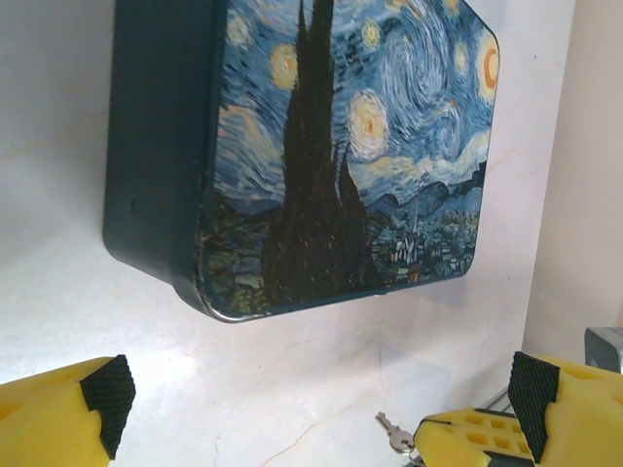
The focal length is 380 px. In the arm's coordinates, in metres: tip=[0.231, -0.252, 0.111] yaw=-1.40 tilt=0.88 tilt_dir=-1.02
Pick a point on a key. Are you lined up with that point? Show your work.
Key: at (403, 447)
Spot straight below the gripper: (143, 295)
Error right in the image ≈ 0.113 m
Error up in the image ≈ -0.107 m
Image right, in the arm's axes = (cos(yaw), sin(yaw)) = (cos(-1.40), sin(-1.40)) = (0.170, -0.985)
Image up, in the arm's axes = (-sin(yaw), cos(yaw)) = (0.985, 0.170)
Move = error right × image right + error up × image up = 0.113 × (0.170, -0.985) + (-0.107) × (0.985, 0.170) = (-0.086, -0.129) m
Goal = tip + move = (0.231, -0.252) + (-0.086, -0.129) = (0.145, -0.381) m
Length of the move = √((-0.086)² + (-0.129)²) = 0.155 m
Lined up (within 0.02 m)? 0.155 ≥ 0.02, so no
